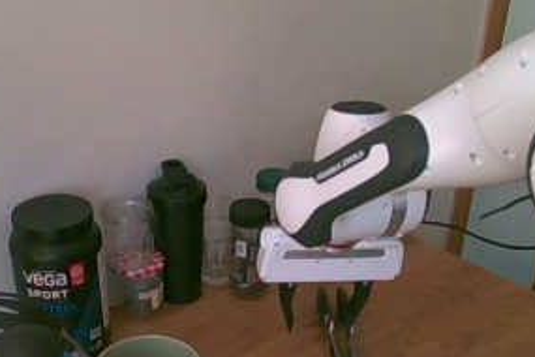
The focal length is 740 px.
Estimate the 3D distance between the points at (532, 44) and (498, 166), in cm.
10.4
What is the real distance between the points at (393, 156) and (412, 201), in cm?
17.4
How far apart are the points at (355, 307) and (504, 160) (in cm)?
47.5
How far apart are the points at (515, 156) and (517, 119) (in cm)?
3.8
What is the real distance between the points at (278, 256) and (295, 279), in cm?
4.7
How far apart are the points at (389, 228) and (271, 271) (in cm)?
20.7
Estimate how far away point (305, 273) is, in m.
1.01
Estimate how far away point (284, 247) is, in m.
0.98
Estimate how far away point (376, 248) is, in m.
1.00
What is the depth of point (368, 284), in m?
1.04
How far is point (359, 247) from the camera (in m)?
0.99
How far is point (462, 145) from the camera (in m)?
0.63
